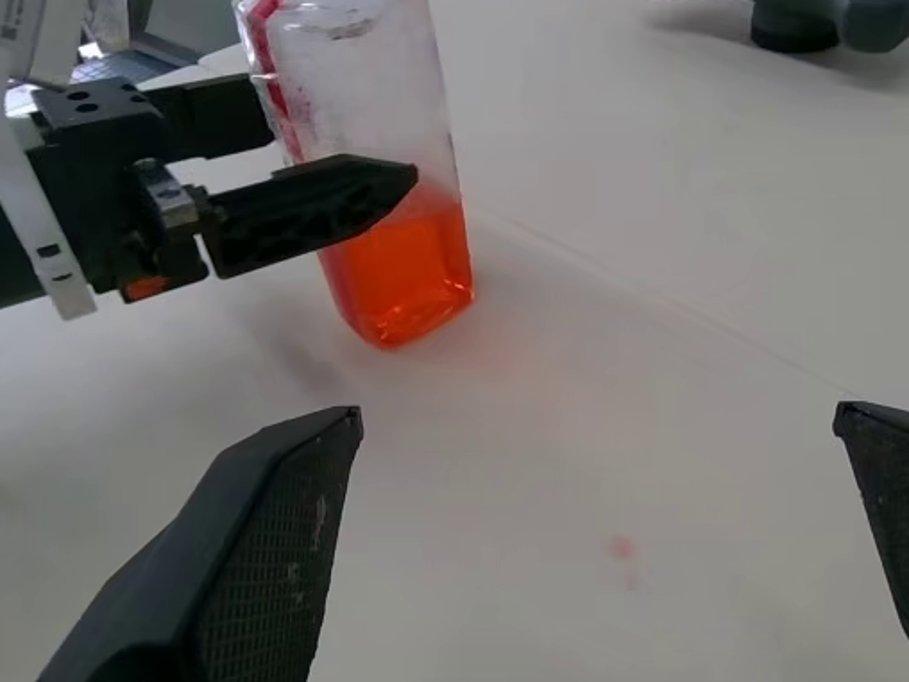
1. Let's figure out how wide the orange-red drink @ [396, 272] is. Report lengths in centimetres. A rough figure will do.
6 cm
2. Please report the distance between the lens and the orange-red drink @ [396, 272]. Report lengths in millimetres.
271 mm
